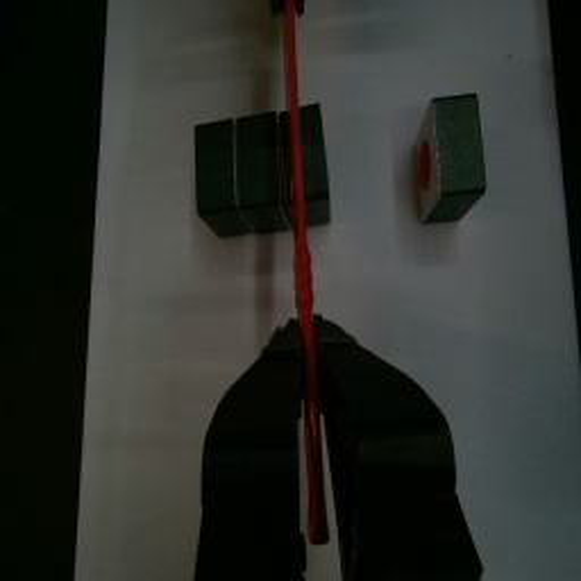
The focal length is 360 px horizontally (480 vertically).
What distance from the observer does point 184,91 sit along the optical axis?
0.714ft

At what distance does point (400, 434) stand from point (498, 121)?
7.13 inches

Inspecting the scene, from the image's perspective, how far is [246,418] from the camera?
78mm

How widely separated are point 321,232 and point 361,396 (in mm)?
124

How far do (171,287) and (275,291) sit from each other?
61 millimetres

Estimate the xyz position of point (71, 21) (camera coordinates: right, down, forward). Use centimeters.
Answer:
(-14.5, -13.2, 23.0)

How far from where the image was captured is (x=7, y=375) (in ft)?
0.687

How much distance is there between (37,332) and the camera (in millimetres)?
211

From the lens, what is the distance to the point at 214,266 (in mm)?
204

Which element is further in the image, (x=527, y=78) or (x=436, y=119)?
(x=527, y=78)

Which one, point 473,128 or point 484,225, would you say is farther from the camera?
point 484,225

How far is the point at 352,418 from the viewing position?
0.253 feet

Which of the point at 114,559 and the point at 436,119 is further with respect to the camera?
the point at 114,559

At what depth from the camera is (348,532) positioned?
9.8 cm

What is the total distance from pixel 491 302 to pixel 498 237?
0.090 feet

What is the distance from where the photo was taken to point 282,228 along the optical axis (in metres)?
0.195

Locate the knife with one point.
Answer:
[305, 282]

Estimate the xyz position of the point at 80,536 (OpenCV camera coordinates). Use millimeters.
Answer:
(-119, 103, 196)
